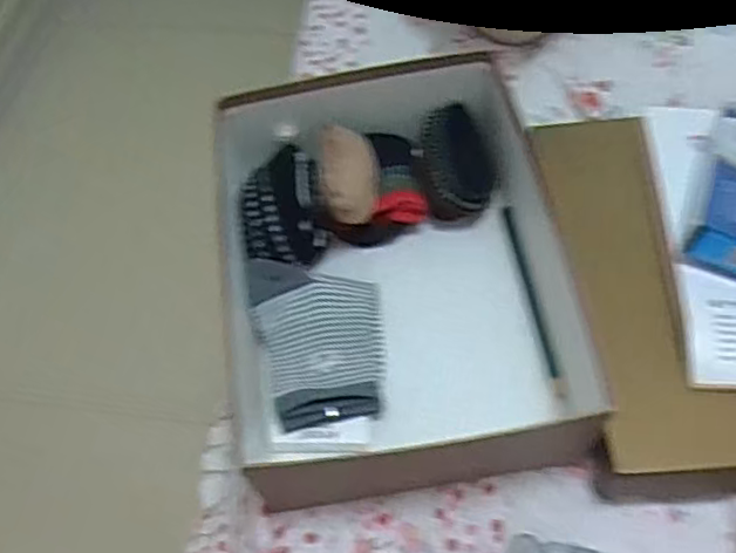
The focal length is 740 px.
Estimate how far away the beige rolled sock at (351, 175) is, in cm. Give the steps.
Edge pixels: (348, 128), (348, 224)
True size parallel to the image plane ≈ 7.4 cm
Apparent size = 224 - 128 = 96 px
Distance = focal length * true size / apparent size = 740 * 7.4 / 96 = 57.0 cm
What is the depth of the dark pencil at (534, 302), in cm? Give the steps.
Edge pixels: (504, 207), (563, 397)
True size parallel to the image plane ≈ 15.0 cm
Apparent size = sqrt((563 - 504)^2 + (397 - 207)^2) = 199 px
Distance = focal length * true size / apparent size = 740 * 15.0 / 199 = 55.8 cm
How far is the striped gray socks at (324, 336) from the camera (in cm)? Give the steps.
Edge pixels: (290, 264), (290, 433)
True size parallel to the image plane ≈ 12.2 cm
Apparent size = 433 - 264 = 169 px
Distance = focal length * true size / apparent size = 740 * 12.2 / 169 = 53.4 cm
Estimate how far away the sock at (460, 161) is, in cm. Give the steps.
Edge pixels: (455, 102), (455, 221)
True size parallel to the image plane ≈ 9.6 cm
Apparent size = 221 - 102 = 119 px
Distance = focal length * true size / apparent size = 740 * 9.6 / 119 = 59.7 cm
